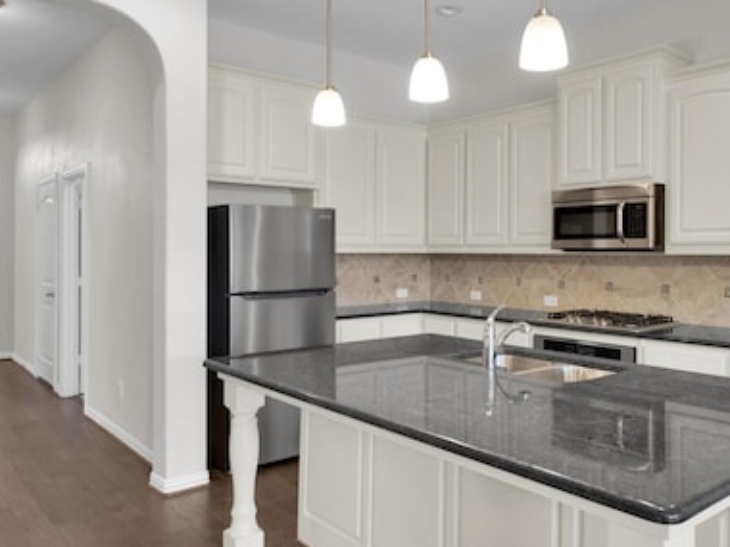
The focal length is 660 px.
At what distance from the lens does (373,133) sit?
4.99 metres

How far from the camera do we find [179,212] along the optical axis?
145 inches

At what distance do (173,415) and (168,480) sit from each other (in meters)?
0.35

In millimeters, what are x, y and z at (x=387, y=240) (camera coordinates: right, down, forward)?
(184, -254, 5070)

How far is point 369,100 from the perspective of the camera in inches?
212

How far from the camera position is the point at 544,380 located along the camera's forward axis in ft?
7.12

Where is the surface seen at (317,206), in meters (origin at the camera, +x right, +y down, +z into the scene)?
(-0.31, -0.48, 4.73)

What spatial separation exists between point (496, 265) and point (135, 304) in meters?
2.56

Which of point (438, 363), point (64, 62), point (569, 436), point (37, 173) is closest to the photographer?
point (569, 436)

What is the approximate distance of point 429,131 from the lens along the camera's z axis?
5.23 meters

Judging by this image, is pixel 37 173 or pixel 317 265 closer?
pixel 317 265

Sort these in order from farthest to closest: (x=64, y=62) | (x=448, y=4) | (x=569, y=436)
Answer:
1. (x=64, y=62)
2. (x=448, y=4)
3. (x=569, y=436)

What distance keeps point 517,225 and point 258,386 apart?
2.71 meters

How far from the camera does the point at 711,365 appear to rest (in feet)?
9.96

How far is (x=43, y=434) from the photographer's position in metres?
5.01

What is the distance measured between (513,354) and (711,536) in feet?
4.11

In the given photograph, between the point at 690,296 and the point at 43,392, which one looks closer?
the point at 690,296

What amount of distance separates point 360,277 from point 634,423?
3.79m

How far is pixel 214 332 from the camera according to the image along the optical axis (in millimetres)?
3999

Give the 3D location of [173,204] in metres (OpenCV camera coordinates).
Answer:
(-1.00, -0.37, 3.68)

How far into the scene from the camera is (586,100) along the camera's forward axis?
12.5 feet

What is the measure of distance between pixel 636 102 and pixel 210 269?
2.65 metres

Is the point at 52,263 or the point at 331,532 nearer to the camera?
the point at 331,532
